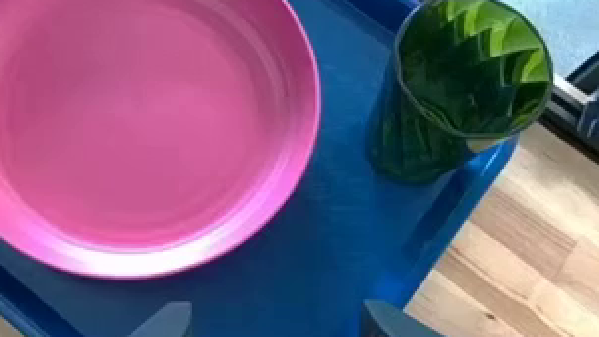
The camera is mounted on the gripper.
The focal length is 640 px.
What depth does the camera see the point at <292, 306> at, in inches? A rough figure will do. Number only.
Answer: 17
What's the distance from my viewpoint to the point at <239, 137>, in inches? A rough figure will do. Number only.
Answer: 18
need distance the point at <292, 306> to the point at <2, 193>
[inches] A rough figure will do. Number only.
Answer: 8
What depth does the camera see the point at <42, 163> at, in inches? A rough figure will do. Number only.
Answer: 17
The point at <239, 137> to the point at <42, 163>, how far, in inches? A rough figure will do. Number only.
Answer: 5
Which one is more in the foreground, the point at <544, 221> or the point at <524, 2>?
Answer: point at <544, 221>
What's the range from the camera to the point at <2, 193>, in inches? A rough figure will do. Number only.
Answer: 15
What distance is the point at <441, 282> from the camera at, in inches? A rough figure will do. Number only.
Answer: 18
